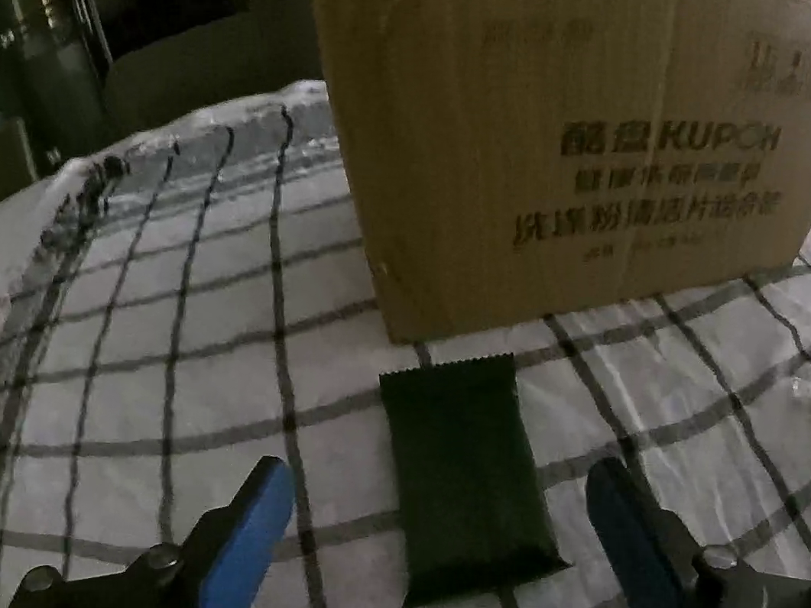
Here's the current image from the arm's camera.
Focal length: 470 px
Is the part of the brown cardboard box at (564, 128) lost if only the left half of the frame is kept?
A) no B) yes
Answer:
B)
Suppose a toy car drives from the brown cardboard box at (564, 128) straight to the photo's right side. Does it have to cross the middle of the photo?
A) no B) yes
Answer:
A)
